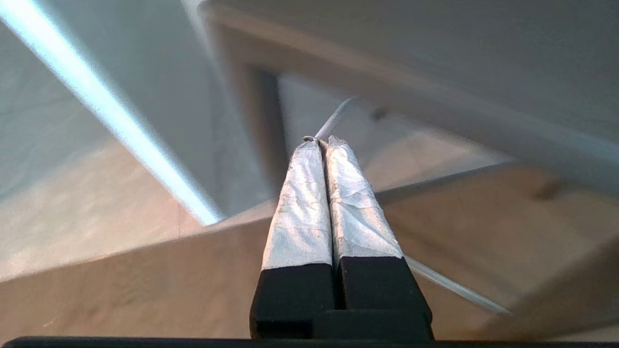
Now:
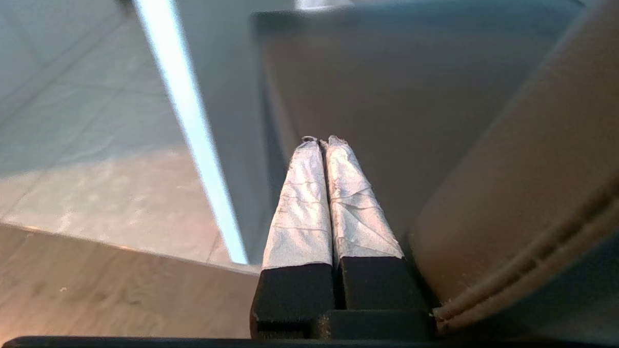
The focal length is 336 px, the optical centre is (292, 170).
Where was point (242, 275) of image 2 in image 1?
[219, 233]
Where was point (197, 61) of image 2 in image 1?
[66, 20]
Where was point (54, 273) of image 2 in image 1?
[31, 314]
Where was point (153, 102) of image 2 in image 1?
[55, 110]
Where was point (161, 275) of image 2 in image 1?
[142, 267]
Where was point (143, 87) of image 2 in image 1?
[35, 99]
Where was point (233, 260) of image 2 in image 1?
[205, 223]
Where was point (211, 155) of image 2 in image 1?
[132, 121]
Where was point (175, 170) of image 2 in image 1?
[110, 167]
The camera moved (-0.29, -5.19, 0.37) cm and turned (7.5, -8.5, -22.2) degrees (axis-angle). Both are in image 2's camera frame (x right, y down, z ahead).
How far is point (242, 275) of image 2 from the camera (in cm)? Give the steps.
Same point in image 1: (219, 233)
Lens distortion: small
With the camera's turn undone = (219, 233) rotated by (-7.5, 8.5, 22.2) degrees = (241, 253)
Shift in y = 253 - 275 = -22 px
Pixels from centre = 253 - 170 = 83 px
Depth = (focal length * move down - pixels from centre * move ahead) / shift = (336 * (-5.19) - 83 * 0.37) / (-22) = (-1743.84 - 30.71) / (-22) = -1774.55 / (-22) = 80.7 cm
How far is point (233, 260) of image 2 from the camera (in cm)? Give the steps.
Same point in image 1: (205, 223)
Lens distortion: small
With the camera's turn undone = (205, 223) rotated by (-7.5, 8.5, 22.2) degrees = (232, 238)
Shift in y = 238 - 260 = -22 px
Pixels from centre = 238 - 170 = 68 px
Depth = (focal length * move down - pixels from centre * move ahead) / shift = (336 * (-5.19) - 68 * 0.37) / (-22) = (-1743.84 - 25.16) / (-22) = -1769 / (-22) = 80.4 cm
